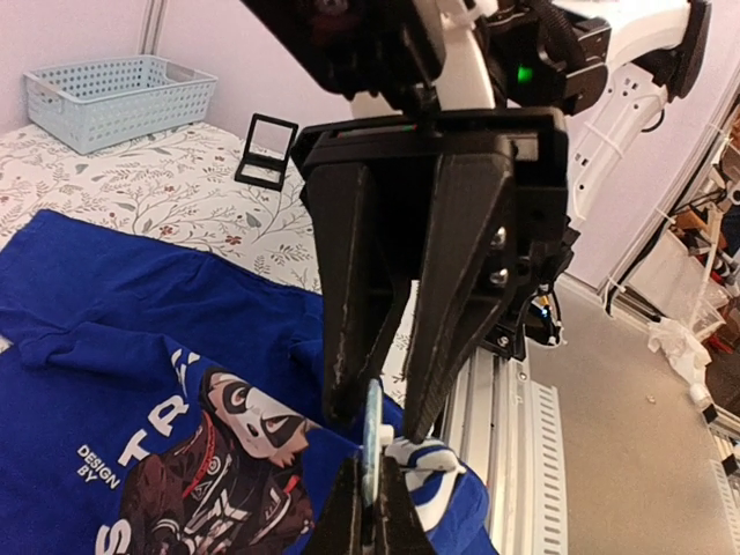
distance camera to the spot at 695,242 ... 610 mm
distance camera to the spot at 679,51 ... 266 mm
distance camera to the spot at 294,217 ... 489 mm
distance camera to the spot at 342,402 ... 106 mm
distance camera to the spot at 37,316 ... 234 mm
